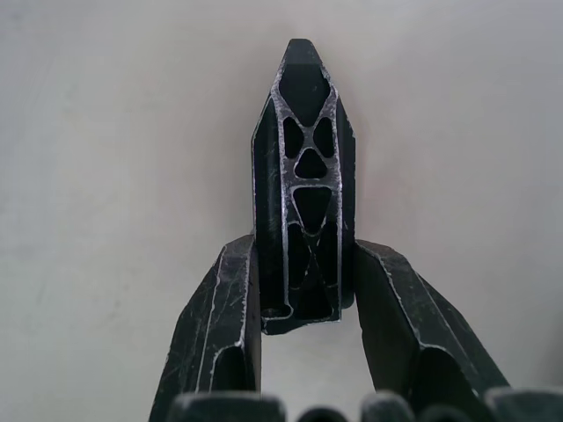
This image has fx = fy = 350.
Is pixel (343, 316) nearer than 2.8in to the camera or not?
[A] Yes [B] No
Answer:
[B]
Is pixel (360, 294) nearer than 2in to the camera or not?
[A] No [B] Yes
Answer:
[A]
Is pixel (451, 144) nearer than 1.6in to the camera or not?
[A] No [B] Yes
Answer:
[A]
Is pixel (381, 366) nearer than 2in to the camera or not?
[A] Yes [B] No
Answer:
[B]
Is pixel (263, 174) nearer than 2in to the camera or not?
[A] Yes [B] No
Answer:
[B]
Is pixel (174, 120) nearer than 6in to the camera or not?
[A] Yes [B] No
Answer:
[A]
